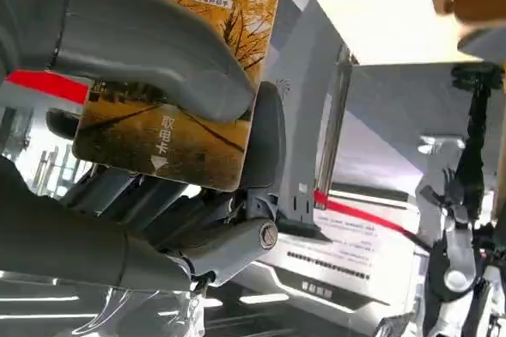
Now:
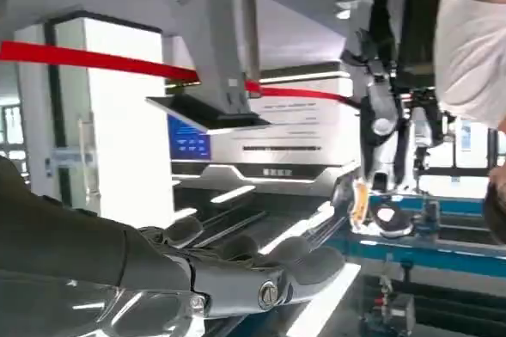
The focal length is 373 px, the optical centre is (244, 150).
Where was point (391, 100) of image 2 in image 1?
[471, 253]
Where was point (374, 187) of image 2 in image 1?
out of view
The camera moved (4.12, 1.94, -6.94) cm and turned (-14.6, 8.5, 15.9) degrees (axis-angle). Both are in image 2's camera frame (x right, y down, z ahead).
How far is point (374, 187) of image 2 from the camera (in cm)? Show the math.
In image 1: out of view, so can't triangulate
Depth by eye ≈ 185.2 cm
